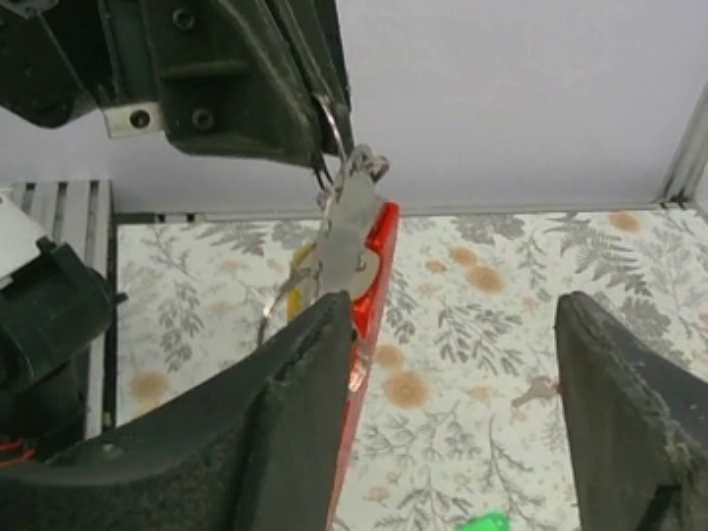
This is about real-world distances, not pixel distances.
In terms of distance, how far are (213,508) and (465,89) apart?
82.5 centimetres

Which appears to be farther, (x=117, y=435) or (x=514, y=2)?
(x=514, y=2)

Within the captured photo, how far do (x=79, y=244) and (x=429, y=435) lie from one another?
0.38 m

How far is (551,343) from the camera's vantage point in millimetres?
743

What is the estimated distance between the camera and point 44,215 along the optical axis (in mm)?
798

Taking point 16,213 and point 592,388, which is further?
point 16,213

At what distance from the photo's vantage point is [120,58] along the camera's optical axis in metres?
0.25

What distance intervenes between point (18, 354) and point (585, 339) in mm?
454

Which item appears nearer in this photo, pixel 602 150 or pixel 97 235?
pixel 97 235

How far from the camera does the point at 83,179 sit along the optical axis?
2.768 feet

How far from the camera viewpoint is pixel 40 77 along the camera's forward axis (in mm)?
344

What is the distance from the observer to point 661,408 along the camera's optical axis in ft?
0.29

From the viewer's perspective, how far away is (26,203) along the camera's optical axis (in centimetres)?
81.7

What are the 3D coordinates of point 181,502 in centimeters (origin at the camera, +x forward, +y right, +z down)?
(6.6, -1.4, 1.9)

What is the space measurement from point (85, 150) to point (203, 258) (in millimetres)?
178

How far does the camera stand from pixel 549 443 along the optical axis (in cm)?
64.9

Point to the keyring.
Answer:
(351, 223)

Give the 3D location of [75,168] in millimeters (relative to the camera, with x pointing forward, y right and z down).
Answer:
(838, -286, -103)

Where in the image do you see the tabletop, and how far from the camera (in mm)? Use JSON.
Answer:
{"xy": [689, 321], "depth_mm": 795}
